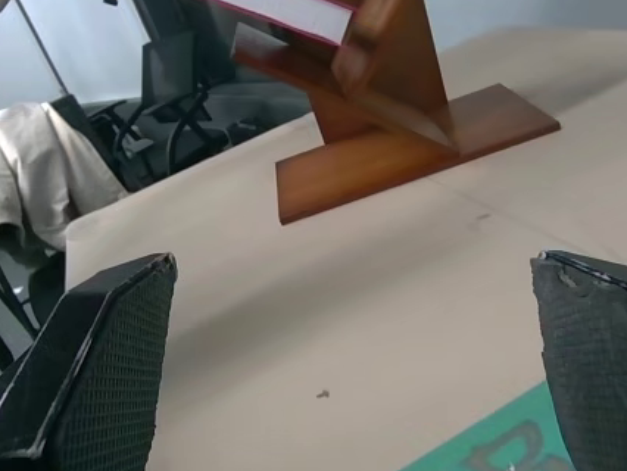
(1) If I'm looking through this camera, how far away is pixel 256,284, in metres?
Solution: Around 0.505 m.
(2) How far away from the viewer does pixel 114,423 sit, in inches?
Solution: Estimated at 2.9 in.
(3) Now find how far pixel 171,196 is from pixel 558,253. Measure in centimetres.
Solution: Roughly 74.4 cm.
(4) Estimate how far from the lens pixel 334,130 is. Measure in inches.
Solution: The depth is 27.9 in.
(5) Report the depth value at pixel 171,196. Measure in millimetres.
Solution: The camera is 796 mm from pixel 171,196.
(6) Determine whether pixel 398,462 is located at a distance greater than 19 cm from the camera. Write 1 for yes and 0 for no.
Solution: 1
